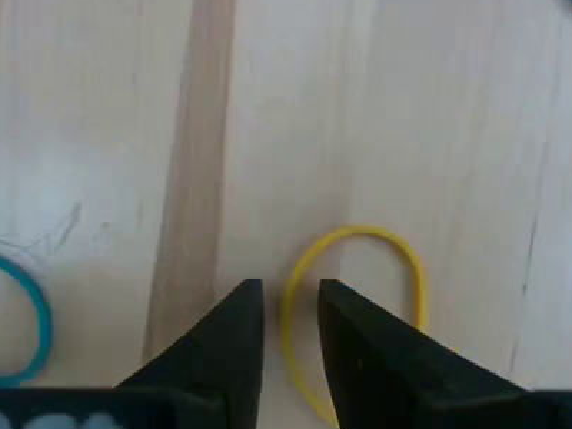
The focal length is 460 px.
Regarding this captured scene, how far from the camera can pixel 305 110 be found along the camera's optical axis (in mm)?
101

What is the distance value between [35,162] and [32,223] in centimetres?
1.3

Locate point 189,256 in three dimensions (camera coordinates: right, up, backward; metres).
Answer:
(-0.020, -0.009, -0.096)

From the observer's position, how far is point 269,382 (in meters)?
0.098

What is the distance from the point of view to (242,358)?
69 mm

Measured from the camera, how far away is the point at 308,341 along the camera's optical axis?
100mm

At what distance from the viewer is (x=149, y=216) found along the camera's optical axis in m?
0.095

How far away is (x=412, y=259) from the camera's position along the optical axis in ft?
0.338

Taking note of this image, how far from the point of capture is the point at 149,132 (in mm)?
95

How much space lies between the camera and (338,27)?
0.102 m

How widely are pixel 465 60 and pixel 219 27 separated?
0.181 ft

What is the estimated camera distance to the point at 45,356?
0.089 m

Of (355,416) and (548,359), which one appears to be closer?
(355,416)

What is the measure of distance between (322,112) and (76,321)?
0.068 metres

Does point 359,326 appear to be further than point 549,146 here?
No

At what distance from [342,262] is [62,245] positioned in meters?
0.059

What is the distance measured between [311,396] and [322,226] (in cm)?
3.7

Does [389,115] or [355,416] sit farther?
[389,115]

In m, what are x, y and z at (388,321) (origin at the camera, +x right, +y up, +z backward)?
(0.018, -0.019, -0.082)

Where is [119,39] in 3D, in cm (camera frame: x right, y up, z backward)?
(-3.5, 3.7, -9.4)

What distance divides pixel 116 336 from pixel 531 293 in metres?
0.092
